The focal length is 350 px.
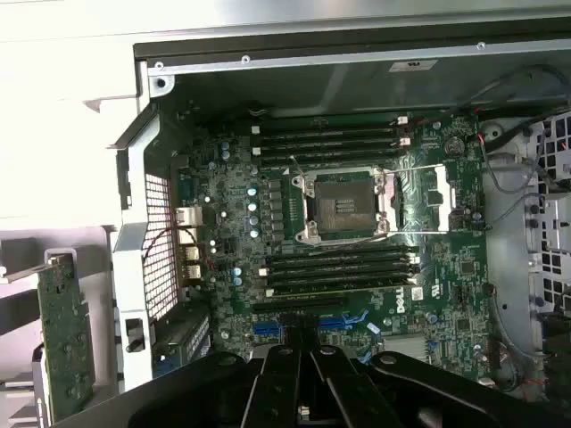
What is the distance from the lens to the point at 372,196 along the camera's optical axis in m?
0.35

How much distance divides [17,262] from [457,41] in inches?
16.42

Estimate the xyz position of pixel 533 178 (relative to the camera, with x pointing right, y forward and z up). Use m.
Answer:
(0.261, 0.364, 0.042)

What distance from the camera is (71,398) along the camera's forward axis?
0.32 m

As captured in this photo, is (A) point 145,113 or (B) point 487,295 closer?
(A) point 145,113

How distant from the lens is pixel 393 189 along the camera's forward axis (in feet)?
1.12

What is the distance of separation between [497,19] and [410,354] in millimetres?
296

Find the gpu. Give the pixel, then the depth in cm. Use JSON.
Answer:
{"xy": [65, 339], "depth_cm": 31.0}

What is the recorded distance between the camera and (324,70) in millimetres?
227

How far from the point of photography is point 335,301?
354mm

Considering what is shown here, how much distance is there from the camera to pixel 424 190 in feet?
1.17

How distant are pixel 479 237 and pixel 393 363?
309 millimetres

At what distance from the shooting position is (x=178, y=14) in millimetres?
196

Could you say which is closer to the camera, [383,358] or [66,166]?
[383,358]

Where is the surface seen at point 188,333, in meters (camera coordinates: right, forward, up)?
(-0.074, 0.271, -0.090)

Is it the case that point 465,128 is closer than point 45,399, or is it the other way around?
point 45,399

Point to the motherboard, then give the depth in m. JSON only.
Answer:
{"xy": [357, 268], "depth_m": 0.354}

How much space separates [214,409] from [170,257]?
22.6cm

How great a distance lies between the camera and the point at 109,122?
0.20m
